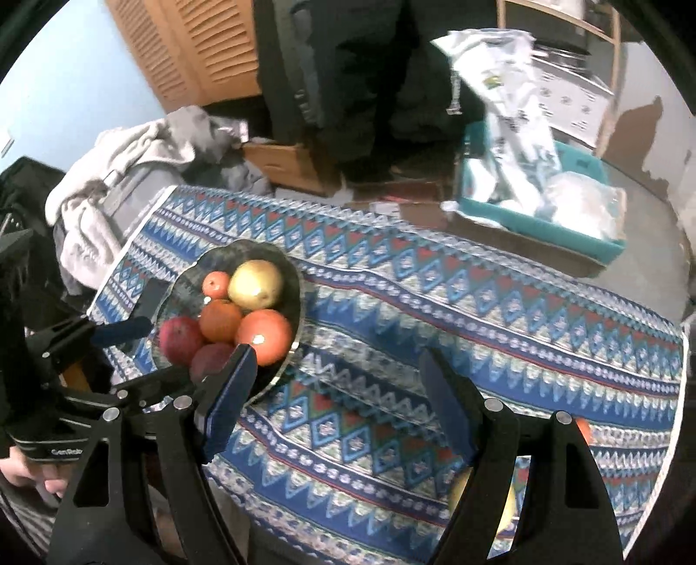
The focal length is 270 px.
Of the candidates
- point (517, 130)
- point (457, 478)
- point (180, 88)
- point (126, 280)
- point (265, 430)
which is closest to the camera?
point (457, 478)

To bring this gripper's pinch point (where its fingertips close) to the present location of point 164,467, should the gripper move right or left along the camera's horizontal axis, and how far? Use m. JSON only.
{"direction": "left", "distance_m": 0.045}

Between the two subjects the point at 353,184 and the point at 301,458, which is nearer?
the point at 301,458

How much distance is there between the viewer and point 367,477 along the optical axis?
21.7 centimetres

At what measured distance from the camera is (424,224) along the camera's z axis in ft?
2.140

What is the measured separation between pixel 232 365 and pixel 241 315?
229mm

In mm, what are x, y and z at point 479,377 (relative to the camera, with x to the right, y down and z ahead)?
(156, 105, 251)

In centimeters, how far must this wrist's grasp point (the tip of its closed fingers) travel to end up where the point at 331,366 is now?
14.9

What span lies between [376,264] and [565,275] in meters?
0.264

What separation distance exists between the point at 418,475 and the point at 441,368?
210 mm

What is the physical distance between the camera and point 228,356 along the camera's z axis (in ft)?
0.880

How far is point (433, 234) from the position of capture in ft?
1.061

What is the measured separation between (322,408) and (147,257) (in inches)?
18.85

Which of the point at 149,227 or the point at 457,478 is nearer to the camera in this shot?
the point at 457,478

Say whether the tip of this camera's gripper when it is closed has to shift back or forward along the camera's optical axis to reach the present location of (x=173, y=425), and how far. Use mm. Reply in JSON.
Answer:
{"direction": "back", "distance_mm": 68}

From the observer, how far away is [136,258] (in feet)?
1.545

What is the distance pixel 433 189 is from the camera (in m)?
0.668

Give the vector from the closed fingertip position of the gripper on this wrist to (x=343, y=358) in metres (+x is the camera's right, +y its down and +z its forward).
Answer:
(0.006, 0.044, 0.142)

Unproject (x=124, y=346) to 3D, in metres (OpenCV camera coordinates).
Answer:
(-0.377, 0.116, 0.357)

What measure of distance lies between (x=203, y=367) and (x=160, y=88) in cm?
117.8

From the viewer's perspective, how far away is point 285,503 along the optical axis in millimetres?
203

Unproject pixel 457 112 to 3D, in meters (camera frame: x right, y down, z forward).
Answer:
(0.203, -0.284, 0.353)

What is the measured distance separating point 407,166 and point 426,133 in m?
0.285

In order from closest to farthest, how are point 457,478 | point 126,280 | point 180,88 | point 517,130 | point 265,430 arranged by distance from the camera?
point 457,478, point 265,430, point 517,130, point 126,280, point 180,88

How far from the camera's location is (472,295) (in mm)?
285

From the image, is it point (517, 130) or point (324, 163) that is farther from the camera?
point (324, 163)

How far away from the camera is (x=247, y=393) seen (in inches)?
3.91
